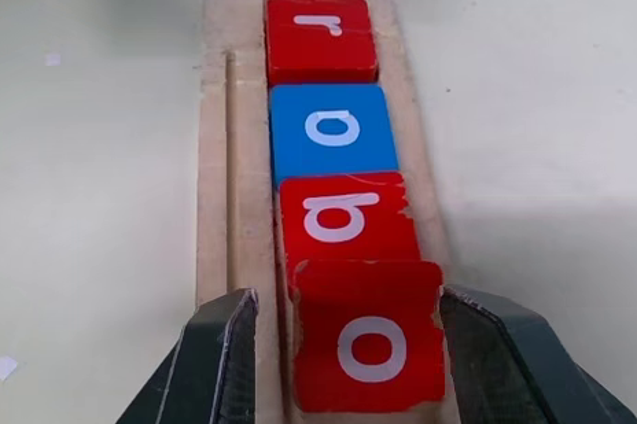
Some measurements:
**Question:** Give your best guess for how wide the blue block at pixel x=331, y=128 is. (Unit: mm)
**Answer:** I'd say 31 mm.

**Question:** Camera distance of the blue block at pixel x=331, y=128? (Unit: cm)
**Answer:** 14.0 cm from the camera.

